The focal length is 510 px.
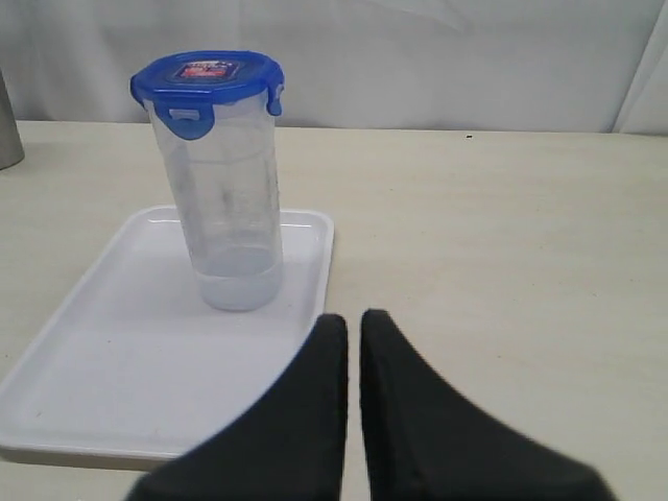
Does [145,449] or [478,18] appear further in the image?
[478,18]

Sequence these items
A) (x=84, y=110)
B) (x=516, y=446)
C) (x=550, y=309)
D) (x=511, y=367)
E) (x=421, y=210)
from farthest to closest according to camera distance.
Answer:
1. (x=84, y=110)
2. (x=421, y=210)
3. (x=550, y=309)
4. (x=511, y=367)
5. (x=516, y=446)

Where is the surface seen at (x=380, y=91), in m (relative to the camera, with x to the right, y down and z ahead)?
(0.061, -0.178, 0.661)

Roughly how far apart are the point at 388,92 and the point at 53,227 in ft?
1.360

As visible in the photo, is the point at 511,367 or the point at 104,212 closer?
the point at 511,367

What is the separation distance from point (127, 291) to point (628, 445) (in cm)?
37.0

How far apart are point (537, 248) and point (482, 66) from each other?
0.273 metres

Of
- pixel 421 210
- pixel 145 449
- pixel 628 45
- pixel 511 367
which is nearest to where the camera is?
pixel 145 449

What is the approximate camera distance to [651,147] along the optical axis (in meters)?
0.632

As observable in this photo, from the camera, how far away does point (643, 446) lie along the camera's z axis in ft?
1.001

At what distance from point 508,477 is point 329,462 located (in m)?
0.019

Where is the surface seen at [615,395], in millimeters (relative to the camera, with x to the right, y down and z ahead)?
(182, 106, 335)

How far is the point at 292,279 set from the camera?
43.3 centimetres

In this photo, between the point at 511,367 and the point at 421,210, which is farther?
the point at 421,210

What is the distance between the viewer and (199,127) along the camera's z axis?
297mm

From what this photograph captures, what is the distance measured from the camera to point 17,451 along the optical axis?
303 millimetres

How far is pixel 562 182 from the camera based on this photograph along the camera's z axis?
564 mm

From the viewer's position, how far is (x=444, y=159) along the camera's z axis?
617mm

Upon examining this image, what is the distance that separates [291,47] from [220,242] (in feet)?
1.216

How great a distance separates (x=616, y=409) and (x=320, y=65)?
49.6 centimetres

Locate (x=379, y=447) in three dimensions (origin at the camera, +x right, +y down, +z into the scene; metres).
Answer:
(0.008, 0.036, 0.086)

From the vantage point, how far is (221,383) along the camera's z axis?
34.6 cm

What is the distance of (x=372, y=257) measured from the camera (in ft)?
1.504
